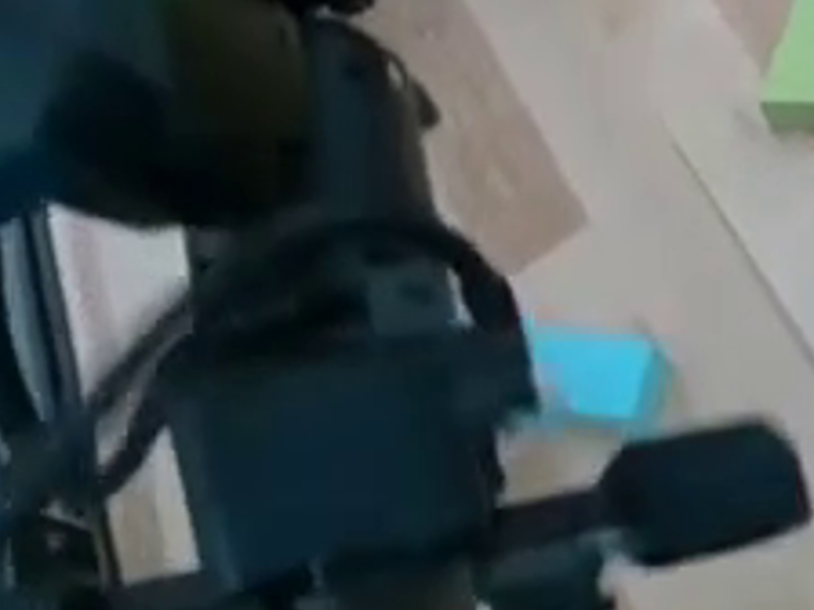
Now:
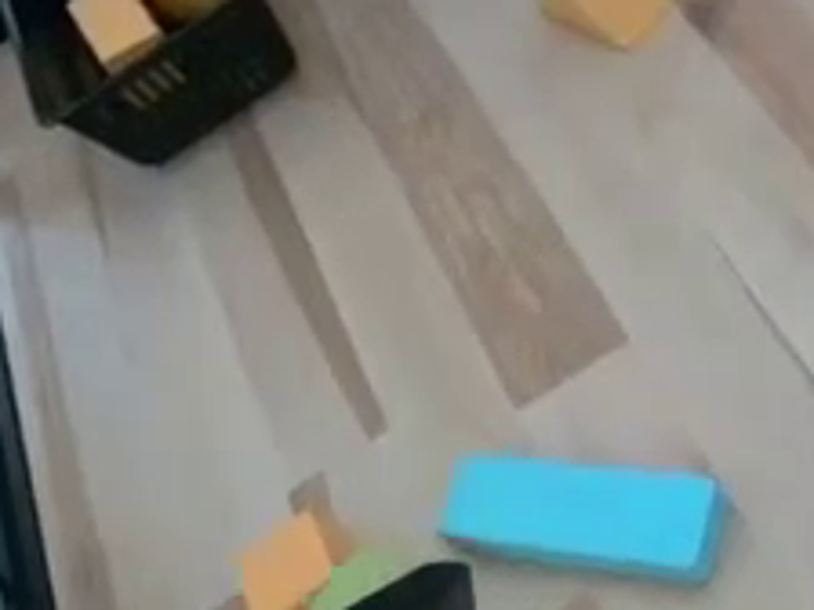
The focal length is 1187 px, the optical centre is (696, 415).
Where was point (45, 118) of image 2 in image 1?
hidden
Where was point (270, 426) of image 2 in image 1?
hidden
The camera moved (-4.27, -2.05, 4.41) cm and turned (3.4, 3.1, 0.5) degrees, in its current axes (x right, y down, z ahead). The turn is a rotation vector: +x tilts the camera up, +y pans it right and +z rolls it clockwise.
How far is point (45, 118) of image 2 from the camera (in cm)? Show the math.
In image 1: hidden, so can't triangulate
Depth ≈ 49.8 cm
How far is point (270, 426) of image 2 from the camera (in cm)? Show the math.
In image 1: hidden, so can't triangulate
Depth ≈ 44.4 cm
